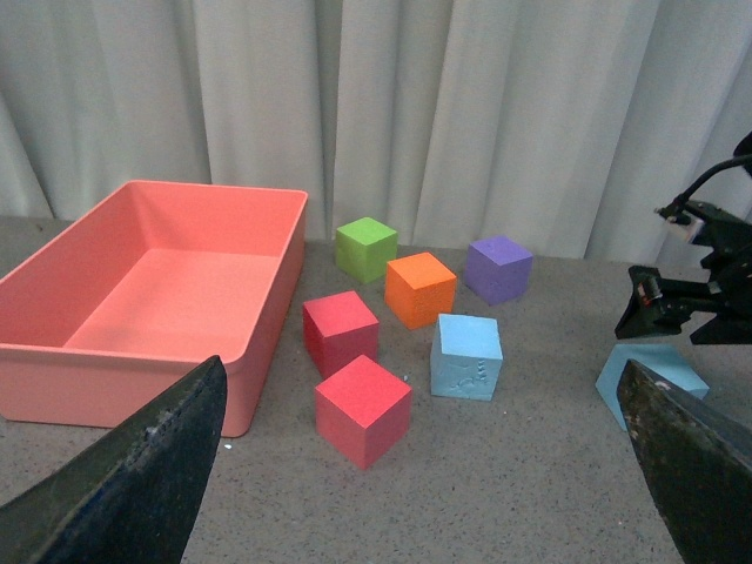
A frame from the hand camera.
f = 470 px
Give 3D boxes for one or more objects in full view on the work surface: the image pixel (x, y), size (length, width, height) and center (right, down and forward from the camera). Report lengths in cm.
- red cube: [363, 409], [6.1, 6.0, 5.8], [-1.1, 11.7, 40.3] cm

